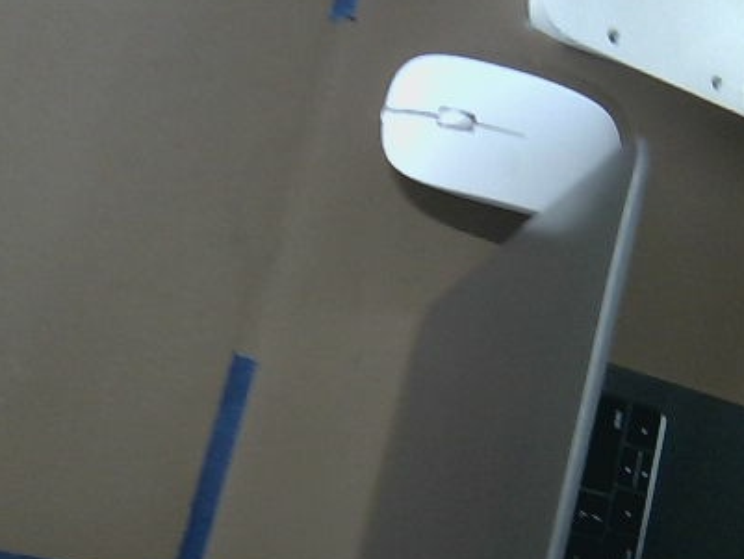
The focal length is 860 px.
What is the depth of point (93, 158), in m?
0.32
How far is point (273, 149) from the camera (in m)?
0.34
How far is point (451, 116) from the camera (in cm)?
35.9
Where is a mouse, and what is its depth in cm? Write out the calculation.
Location: (494, 134)
Edges: (480, 199), (517, 71)
Apparent size = √((517 - 480)² + (199 - 71)²) = 133 px
Physical size ≈ 5.9 cm
Distance = focal length · physical size / apparent size = 860 · 5.9 / 133 = 38.2 cm
